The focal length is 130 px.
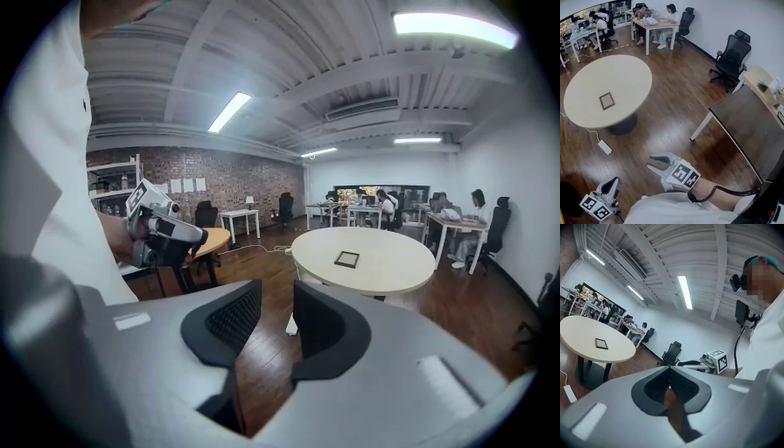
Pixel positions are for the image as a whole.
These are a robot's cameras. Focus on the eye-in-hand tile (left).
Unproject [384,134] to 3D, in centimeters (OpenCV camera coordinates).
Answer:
(273.9, -229.9, 259.2)

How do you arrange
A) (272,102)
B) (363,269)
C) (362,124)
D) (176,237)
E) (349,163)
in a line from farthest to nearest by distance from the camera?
(349,163) → (362,124) → (272,102) → (363,269) → (176,237)

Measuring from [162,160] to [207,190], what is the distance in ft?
3.16

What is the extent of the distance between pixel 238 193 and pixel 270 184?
103.1cm

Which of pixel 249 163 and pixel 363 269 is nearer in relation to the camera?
pixel 363 269

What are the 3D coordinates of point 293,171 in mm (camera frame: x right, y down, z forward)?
(433, -1691, 4279)

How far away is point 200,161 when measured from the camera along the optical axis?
6.941 feet

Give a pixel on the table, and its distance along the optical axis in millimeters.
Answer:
(385, 261), 520 millimeters

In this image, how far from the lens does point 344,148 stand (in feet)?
11.11

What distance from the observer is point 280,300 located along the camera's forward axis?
1.12 metres

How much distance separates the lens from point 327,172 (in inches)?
165.79

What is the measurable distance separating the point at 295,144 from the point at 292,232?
2260mm

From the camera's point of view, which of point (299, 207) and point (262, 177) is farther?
point (299, 207)

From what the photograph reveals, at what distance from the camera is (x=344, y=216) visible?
3.87 meters

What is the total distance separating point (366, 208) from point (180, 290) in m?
3.00

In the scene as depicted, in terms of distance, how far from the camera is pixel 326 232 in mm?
1032

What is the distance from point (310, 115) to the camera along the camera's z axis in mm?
2093

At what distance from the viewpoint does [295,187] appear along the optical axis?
4.48 m
